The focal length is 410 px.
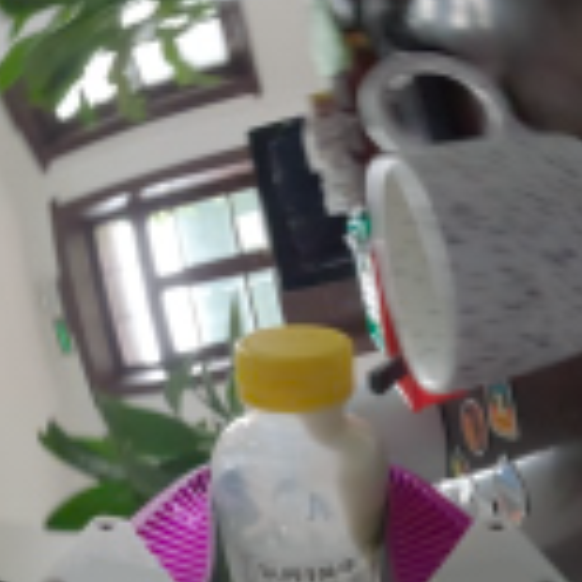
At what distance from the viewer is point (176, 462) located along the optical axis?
38.4 centimetres

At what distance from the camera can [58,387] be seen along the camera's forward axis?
3248 mm

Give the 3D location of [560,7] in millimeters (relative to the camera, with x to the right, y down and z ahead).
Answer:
(100, -107, 97)

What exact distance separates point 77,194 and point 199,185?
1.138 meters

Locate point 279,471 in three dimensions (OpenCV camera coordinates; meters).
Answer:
(-0.003, 0.047, 0.100)

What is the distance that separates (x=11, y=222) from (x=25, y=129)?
2.808 ft

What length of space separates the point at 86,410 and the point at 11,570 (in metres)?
2.521

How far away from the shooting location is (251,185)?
3.507m

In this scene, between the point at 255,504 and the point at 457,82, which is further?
the point at 457,82

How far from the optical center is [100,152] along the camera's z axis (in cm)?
323.5

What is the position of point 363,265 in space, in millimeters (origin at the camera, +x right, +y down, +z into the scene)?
(81, -29, 456)

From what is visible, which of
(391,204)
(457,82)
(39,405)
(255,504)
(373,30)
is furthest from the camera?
(39,405)

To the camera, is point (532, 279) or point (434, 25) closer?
point (532, 279)

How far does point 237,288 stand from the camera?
366.5 cm

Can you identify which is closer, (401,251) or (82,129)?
(401,251)

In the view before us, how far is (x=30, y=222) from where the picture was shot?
10.701ft

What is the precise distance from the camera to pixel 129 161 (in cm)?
325.0

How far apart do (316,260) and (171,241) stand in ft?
9.679

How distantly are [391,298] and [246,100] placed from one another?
338.7 cm

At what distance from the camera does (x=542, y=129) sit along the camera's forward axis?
14.6 centimetres

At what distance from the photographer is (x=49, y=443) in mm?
425

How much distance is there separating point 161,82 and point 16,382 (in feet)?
9.131

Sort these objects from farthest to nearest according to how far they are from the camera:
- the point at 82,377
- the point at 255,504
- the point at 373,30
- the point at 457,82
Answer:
the point at 82,377, the point at 373,30, the point at 457,82, the point at 255,504
